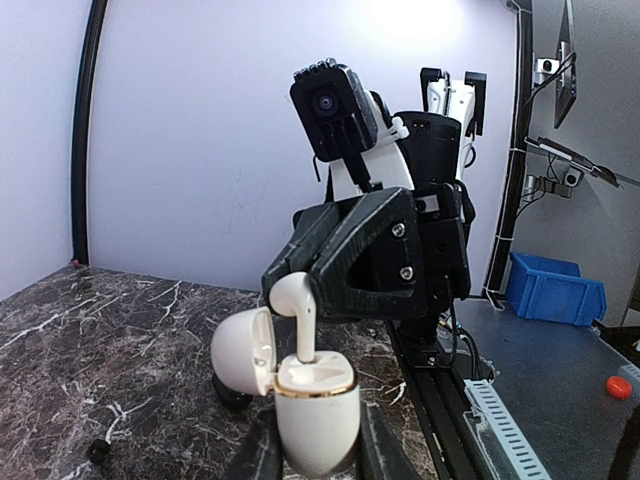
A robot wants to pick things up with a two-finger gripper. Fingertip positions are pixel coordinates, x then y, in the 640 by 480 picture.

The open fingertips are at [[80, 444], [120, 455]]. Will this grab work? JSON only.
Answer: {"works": true}

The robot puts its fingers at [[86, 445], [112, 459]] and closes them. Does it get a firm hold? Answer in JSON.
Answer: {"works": true}

